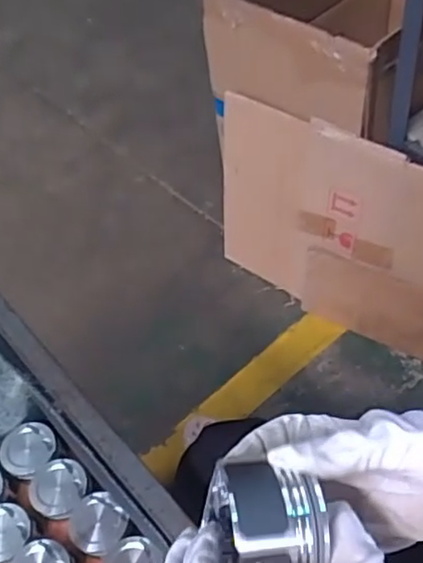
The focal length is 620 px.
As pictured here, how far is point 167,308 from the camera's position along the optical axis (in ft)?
4.683

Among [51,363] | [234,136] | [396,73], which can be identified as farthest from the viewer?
[234,136]

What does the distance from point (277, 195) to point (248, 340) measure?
30.9cm

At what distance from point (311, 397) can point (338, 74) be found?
569mm

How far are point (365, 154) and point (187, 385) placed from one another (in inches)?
22.63

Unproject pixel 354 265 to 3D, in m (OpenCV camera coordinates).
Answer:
(0.281, -0.024, 1.239)

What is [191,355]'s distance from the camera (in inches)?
53.30

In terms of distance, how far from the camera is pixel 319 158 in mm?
1169

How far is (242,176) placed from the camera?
1.304 metres

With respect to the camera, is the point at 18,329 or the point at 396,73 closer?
the point at 18,329

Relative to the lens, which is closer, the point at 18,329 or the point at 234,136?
the point at 18,329

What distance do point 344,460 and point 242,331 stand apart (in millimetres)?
1108

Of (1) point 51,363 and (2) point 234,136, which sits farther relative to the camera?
(2) point 234,136

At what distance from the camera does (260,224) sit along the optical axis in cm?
134.1

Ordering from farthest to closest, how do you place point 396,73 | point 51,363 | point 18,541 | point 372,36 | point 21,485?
point 372,36
point 396,73
point 21,485
point 18,541
point 51,363

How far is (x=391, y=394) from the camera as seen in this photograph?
3.977 ft

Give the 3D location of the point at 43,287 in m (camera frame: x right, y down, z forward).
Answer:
(-0.370, 0.024, 1.439)

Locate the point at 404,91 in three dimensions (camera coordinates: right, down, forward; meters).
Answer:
(0.320, -0.299, 1.091)

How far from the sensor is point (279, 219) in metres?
1.303

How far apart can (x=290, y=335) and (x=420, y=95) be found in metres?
0.502

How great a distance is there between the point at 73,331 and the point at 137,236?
0.316 meters

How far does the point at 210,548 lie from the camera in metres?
0.256

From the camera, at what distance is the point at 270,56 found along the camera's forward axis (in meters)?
1.153
